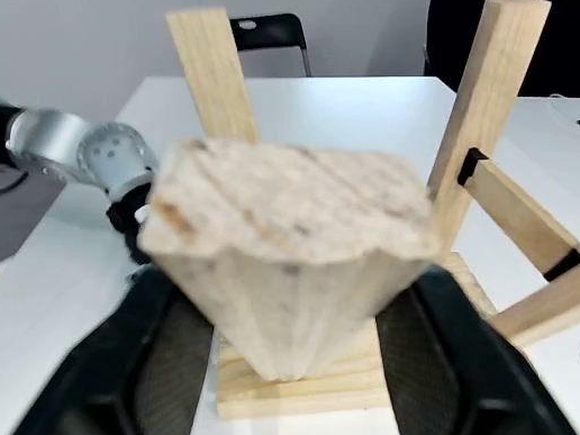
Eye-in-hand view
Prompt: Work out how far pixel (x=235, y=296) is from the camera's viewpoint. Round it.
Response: 7 cm

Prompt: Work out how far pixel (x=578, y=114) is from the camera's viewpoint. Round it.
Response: 73 cm

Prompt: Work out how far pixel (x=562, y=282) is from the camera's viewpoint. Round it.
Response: 14 cm

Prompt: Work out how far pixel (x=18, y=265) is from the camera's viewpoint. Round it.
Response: 33 cm

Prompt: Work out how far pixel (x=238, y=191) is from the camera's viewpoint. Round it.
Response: 6 cm

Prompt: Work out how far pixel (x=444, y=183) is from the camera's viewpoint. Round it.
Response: 23 cm

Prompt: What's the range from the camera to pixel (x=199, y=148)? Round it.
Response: 7 cm

